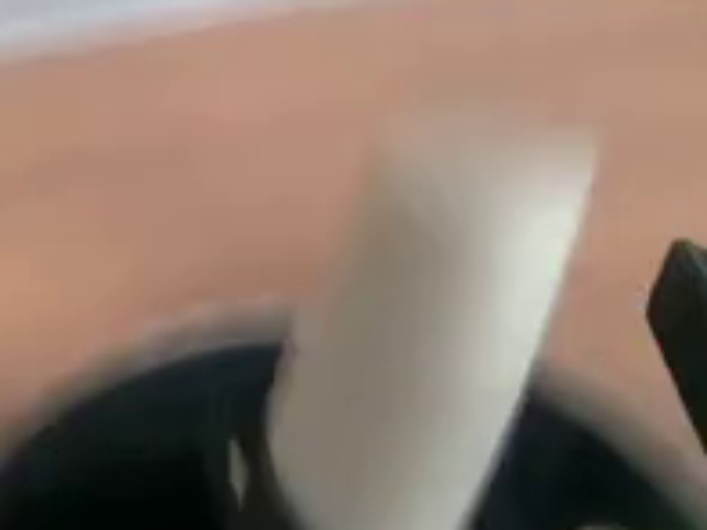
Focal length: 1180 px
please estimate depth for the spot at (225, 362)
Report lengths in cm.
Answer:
22.9
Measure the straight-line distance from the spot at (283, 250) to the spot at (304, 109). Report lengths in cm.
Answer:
11.7
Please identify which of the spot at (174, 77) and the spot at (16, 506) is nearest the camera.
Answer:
spot at (16, 506)
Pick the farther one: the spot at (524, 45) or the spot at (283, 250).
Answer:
spot at (524, 45)
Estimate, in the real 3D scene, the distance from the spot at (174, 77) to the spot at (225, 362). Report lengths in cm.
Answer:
44.6
